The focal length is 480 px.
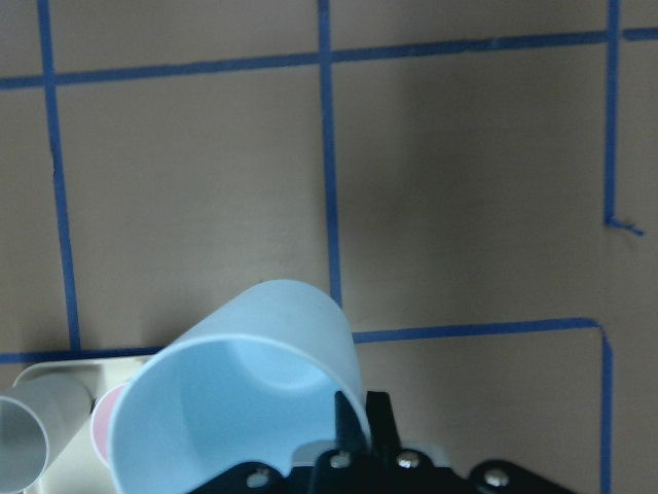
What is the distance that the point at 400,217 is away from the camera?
416mm

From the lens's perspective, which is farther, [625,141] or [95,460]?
[95,460]

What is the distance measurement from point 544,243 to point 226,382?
31.9 centimetres

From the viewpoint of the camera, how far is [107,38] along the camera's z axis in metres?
0.41

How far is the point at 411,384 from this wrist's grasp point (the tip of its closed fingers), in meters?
0.28

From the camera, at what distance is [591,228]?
41.4 centimetres

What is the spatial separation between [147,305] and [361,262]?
196 mm

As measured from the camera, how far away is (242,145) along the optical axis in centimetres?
41.3

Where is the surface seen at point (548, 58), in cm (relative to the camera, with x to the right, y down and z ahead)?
(18.2, -15.9, 40.1)

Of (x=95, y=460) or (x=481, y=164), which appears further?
(x=95, y=460)

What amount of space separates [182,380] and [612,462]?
42.6 centimetres

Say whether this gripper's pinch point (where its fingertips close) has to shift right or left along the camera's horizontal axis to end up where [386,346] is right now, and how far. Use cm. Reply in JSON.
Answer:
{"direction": "right", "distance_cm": 3.5}

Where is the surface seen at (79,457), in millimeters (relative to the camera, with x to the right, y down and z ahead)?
(-235, 196, 440)

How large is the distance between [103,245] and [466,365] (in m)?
0.34

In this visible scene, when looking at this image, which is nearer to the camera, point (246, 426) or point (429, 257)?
point (246, 426)

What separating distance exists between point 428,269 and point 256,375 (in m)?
0.24

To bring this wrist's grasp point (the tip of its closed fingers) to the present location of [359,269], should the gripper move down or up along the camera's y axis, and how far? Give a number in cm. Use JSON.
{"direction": "up", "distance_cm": 3.8}

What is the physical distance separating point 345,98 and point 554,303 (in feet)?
0.84

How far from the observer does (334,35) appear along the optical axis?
40.3cm

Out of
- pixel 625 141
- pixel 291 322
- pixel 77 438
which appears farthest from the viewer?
pixel 77 438

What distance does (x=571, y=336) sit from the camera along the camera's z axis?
423 millimetres

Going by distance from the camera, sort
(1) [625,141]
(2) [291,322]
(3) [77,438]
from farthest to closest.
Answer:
(3) [77,438], (1) [625,141], (2) [291,322]

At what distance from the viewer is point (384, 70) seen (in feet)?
1.33

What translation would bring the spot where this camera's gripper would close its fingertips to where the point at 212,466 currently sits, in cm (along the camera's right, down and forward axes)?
(-5.8, 2.5, 2.0)

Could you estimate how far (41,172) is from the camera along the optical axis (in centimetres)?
41.9

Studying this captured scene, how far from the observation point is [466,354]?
0.43 meters

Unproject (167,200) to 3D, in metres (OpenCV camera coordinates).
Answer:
(-0.146, -0.041, 0.419)
